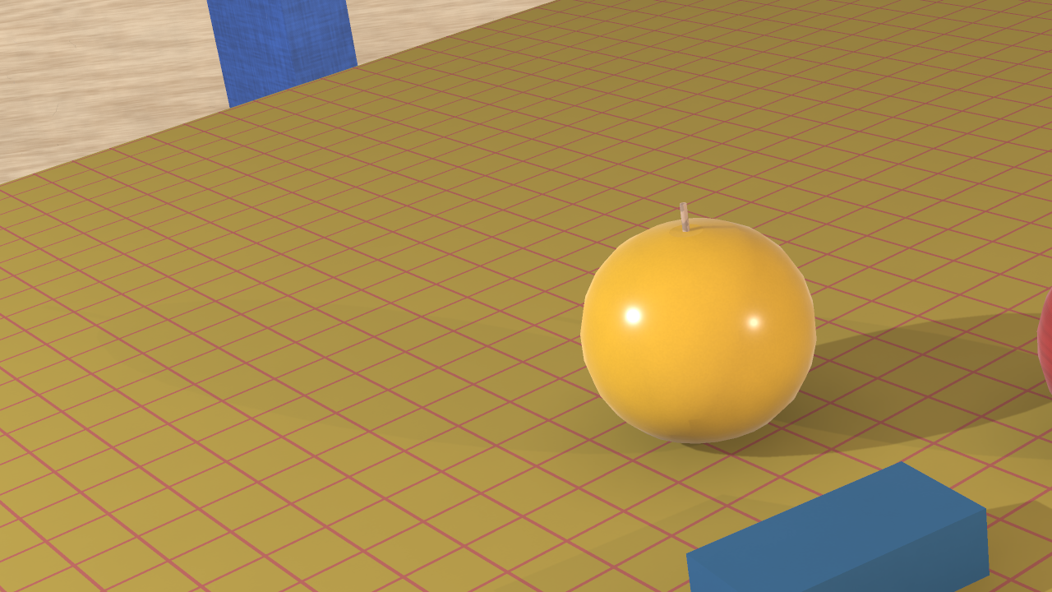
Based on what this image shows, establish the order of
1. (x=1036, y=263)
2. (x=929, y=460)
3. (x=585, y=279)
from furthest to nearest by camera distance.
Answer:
(x=585, y=279), (x=1036, y=263), (x=929, y=460)

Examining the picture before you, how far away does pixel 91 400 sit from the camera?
0.78 meters

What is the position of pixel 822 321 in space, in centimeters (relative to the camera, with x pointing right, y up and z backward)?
(12.0, -1.0, -74.6)

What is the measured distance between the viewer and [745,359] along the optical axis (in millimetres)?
624

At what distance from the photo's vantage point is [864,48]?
107.8 cm

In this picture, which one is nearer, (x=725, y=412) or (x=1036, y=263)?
(x=725, y=412)

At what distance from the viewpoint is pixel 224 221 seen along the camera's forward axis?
3.150 ft

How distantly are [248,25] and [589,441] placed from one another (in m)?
1.08

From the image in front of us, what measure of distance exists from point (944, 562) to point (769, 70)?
55.5cm

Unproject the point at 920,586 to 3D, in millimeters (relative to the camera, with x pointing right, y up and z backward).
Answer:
(118, -87, -550)

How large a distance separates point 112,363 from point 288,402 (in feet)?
0.35

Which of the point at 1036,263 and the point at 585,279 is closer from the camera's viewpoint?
the point at 1036,263

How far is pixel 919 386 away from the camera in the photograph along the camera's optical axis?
68.3 centimetres

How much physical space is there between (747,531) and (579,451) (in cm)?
12.3

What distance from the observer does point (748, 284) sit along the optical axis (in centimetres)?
62.7

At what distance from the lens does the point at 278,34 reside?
5.373 feet

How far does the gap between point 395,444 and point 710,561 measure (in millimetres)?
185

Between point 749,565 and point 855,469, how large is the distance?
0.10m

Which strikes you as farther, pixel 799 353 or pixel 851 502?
pixel 799 353

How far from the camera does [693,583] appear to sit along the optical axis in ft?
1.83

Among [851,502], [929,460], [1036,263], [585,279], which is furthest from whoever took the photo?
[585,279]

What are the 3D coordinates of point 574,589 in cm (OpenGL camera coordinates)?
(1.6, -9.4, -59.0)

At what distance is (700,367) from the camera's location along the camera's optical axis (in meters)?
0.62
